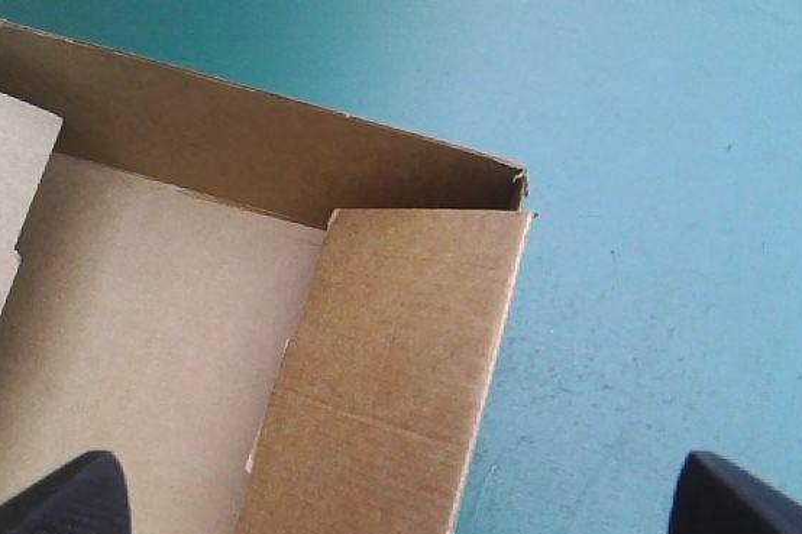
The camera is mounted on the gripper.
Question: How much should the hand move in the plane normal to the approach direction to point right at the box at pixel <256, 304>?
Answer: left 0.069 meters, down 0.050 meters

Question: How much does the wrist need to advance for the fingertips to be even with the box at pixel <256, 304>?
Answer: ~0.235 meters

